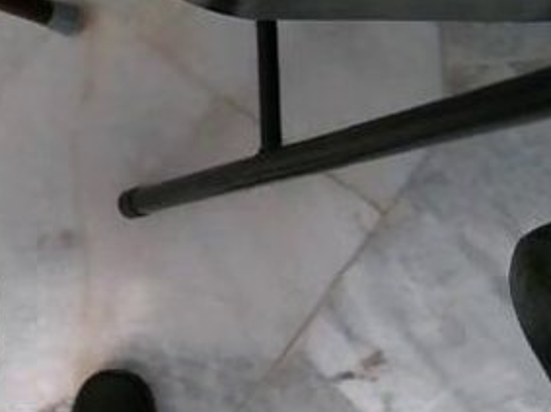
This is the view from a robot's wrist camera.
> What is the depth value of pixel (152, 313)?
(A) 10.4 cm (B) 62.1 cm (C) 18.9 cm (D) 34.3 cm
B
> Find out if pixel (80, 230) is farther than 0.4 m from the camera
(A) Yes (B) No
A
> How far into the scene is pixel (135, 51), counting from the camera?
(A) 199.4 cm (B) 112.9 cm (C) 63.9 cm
C
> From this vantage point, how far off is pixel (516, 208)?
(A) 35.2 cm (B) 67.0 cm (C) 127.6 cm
B
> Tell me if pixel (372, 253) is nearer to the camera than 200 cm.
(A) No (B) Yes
B
